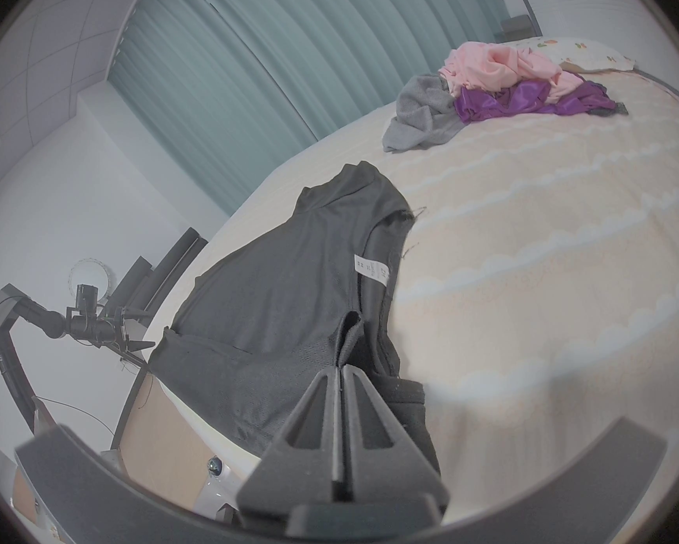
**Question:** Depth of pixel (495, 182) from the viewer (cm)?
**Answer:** 17.0 cm

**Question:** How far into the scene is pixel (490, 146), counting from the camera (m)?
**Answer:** 0.207 m

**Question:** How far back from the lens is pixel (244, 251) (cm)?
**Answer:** 42.3 cm

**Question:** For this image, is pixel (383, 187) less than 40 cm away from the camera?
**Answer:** yes

